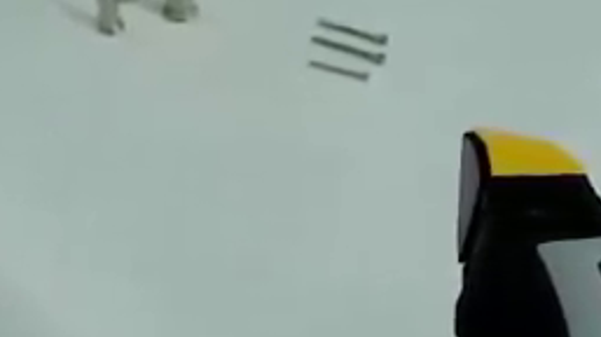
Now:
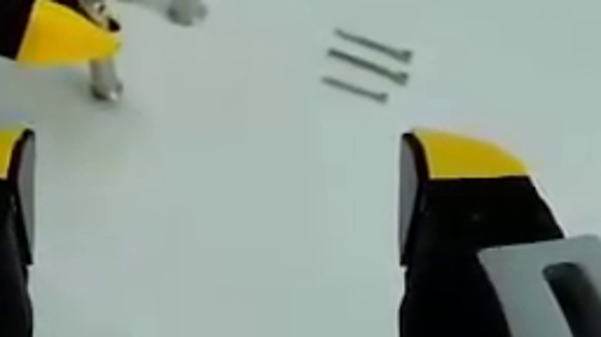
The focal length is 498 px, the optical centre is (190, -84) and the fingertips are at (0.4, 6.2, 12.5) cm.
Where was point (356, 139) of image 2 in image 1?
[340, 121]
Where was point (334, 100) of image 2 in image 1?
[319, 84]
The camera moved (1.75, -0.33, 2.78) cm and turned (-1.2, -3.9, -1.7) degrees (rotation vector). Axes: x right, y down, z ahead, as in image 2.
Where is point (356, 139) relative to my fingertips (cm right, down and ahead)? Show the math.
Same point in image 1: (340, 121)
Lens distortion: too large to triangulate
Depth by eye ≈ 22.0 cm
Right of the camera ≈ 8.3 cm
Down from the camera ≈ 11.1 cm
From the fingertips = (right, down, depth) − fingertips = (8.3, 11.1, 22.0) − (0.4, 6.2, 12.5) = (7.9, 4.9, 9.5) cm
Would closing now pinch that exact spot? no
